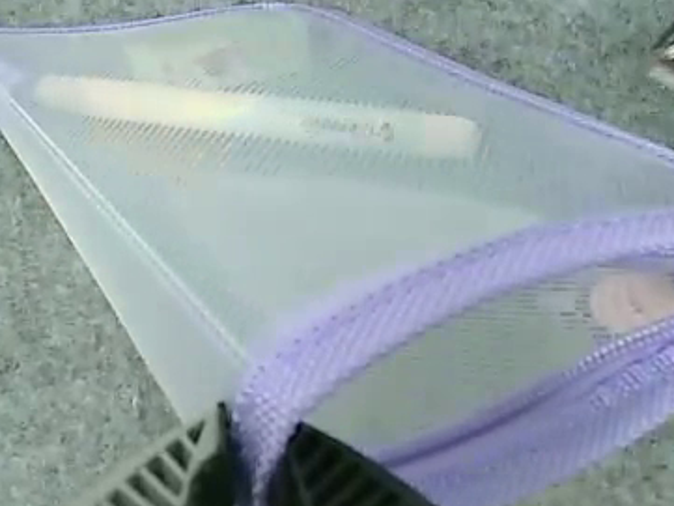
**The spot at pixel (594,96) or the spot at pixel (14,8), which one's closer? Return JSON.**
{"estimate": "spot at pixel (14,8)"}

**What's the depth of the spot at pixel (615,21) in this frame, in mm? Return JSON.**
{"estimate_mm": 351}

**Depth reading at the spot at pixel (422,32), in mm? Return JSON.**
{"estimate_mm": 329}

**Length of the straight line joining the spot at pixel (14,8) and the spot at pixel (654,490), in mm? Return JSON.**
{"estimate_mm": 290}

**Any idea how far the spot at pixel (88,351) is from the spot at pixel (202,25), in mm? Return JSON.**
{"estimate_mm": 120}

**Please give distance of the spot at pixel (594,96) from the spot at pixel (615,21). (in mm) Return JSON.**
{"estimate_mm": 34}

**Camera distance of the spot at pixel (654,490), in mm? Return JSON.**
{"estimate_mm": 320}

